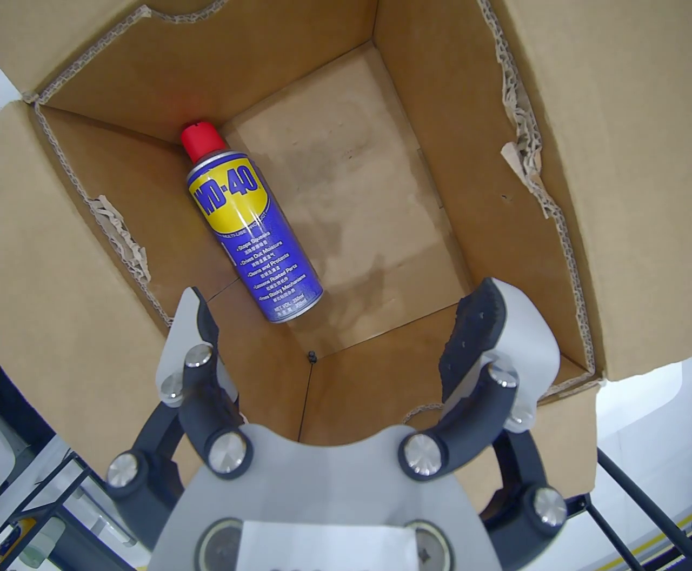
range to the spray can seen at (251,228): 9 in
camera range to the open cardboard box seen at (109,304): 6 in
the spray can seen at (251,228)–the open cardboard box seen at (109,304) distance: 4 in
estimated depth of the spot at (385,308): 12 in
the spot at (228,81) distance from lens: 8 in
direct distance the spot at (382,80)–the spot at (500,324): 10 in
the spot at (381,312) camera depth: 12 in
